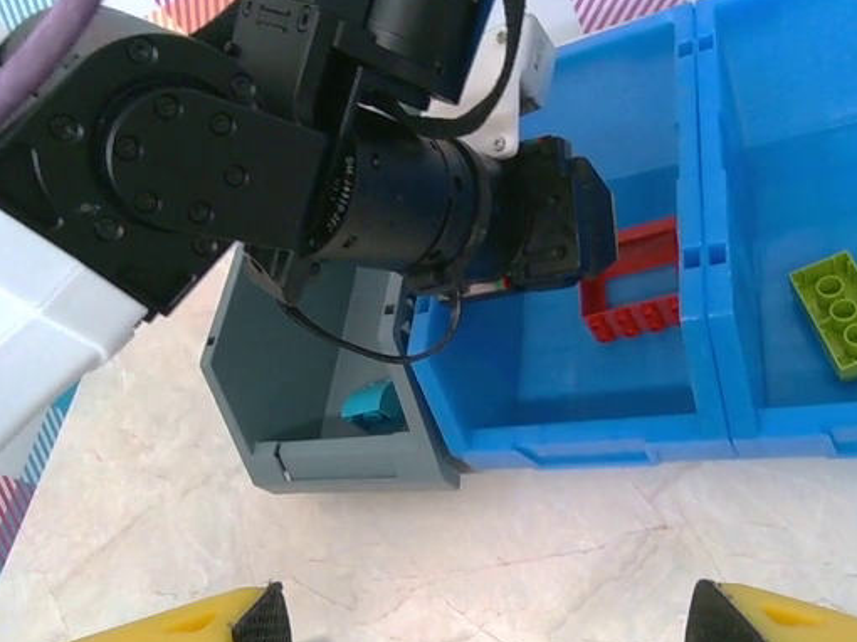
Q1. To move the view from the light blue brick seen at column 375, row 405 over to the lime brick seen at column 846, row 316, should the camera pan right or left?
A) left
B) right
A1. B

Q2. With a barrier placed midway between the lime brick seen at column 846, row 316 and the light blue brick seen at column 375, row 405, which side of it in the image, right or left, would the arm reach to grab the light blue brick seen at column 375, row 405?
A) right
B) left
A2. B

